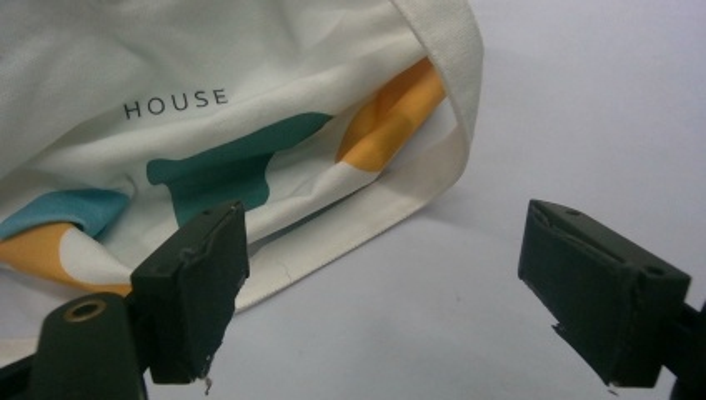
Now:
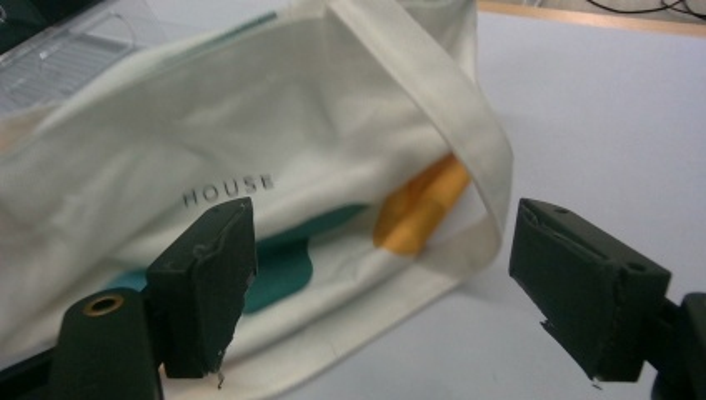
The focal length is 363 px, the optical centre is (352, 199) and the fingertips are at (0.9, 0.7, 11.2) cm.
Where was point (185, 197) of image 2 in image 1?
[127, 109]
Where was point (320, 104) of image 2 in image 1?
[280, 11]
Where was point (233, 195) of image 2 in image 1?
[183, 111]
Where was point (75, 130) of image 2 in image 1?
out of view
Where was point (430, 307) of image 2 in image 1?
[393, 229]
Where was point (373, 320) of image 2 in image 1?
[331, 241]
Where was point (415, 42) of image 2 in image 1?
out of view
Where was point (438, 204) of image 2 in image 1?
[407, 119]
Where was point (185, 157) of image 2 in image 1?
[124, 57]
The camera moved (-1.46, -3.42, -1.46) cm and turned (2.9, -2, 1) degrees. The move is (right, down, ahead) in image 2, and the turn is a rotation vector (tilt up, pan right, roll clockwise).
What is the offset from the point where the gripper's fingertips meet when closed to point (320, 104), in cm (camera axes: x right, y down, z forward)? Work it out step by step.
In image 1: (280, 11)
Lens distortion: small
Without the rotation = (280, 11) rotated by (-2.9, 2, -1) degrees = (292, 36)
Shift in y = 36 - 104 = -68 px
Pixels from centre = 36 - 199 = -163 px
Depth = (focal length · move down - pixels from centre · move ahead) / shift = (363 · (-3.42) - (-163) · (-1.46)) / (-68) = (-1241.46 - 237.98) / (-68) = -1479.44 / (-68) = 21.8 cm
Right of the camera = (x - centre x) · depth / focal length = (320 - 352) · 21.8 / 363 = -1.9 cm
Down from the camera = (y - centre y) · depth / focal length = (104 - 199) · 21.8 / 363 = -5.7 cm
Offset = (right, down, depth) - fingertips = (-1.9, -5.7, 21.8) - (0.9, 0.7, 11.2) = (-2.8, -6.4, 10.6) cm
Between the fingers? no
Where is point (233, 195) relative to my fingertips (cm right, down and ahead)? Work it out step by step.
In image 1: (183, 111)
Lens distortion: small
Without the rotation = (183, 111) rotated by (-2.9, 2, -1) degrees = (199, 134)
Shift in y = 134 - 195 = -61 px
Pixels from centre = 134 - 199 = -65 px
Depth = (focal length · move down - pixels from centre · move ahead) / shift = (363 · (-3.42) - (-65) · (-1.46)) / (-61) = (-1241.46 - 94.9) / (-61) = -1336.36 / (-61) = 21.9 cm
Right of the camera = (x - centre x) · depth / focal length = (233 - 352) · 21.9 / 363 = -7.2 cm
Down from the camera = (y - centre y) · depth / focal length = (195 - 199) · 21.9 / 363 = -0.2 cm
Offset = (right, down, depth) - fingertips = (-7.2, -0.2, 21.9) - (0.9, 0.7, 11.2) = (-8.1, -0.9, 10.7) cm
Between the fingers? no
